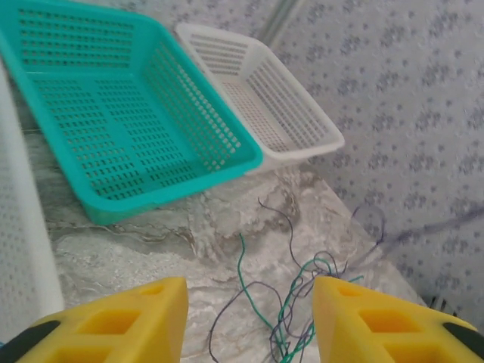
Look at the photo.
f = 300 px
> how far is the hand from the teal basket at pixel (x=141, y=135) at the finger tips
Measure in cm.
44.1
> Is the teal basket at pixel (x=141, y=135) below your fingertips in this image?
no
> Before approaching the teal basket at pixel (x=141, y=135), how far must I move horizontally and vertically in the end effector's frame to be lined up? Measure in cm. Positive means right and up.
-17.6, -6.9
